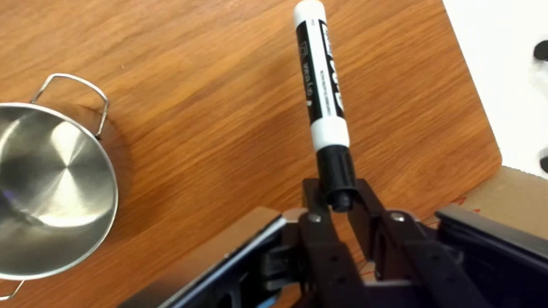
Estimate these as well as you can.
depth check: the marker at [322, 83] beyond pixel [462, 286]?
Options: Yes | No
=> Yes
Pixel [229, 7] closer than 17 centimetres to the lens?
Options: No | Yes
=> No
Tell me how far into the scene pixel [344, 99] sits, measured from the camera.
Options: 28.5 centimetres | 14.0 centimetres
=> 28.5 centimetres
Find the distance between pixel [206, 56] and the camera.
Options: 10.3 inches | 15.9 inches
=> 10.3 inches
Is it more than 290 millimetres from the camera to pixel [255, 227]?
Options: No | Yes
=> No
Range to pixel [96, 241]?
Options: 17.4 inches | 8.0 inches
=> 8.0 inches
